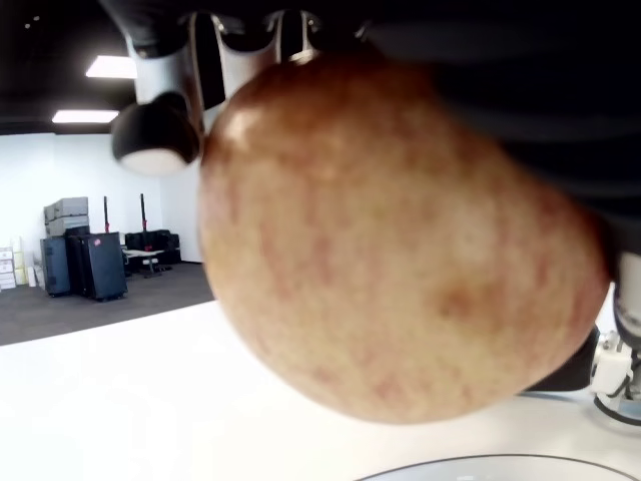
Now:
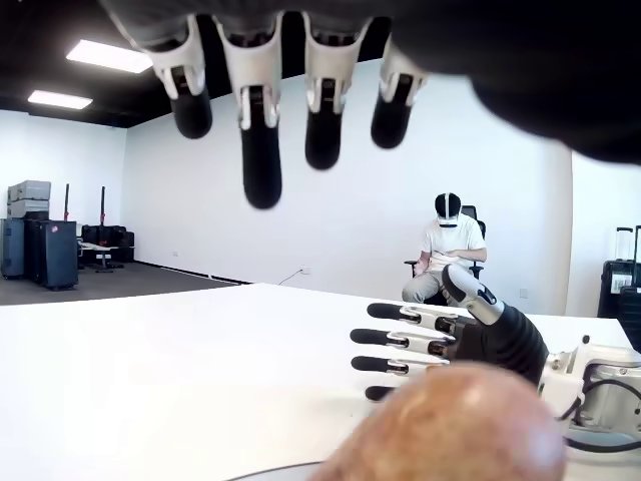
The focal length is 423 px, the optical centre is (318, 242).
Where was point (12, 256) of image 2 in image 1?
[56, 273]
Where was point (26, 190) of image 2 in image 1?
[63, 208]
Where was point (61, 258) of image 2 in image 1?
[107, 269]
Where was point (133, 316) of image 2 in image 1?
[192, 328]
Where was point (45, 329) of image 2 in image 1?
[106, 354]
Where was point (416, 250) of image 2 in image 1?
hidden
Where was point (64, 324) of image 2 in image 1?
[124, 346]
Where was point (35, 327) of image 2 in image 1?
[95, 353]
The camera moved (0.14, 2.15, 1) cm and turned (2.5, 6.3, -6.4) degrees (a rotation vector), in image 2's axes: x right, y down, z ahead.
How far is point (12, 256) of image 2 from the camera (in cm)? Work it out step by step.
Match in image 1: (56, 273)
Lens distortion: too large to triangulate
Depth ≈ 393.5 cm
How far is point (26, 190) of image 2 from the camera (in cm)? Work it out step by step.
Match in image 1: (63, 208)
Lens distortion: too large to triangulate
Depth ≈ 406.7 cm
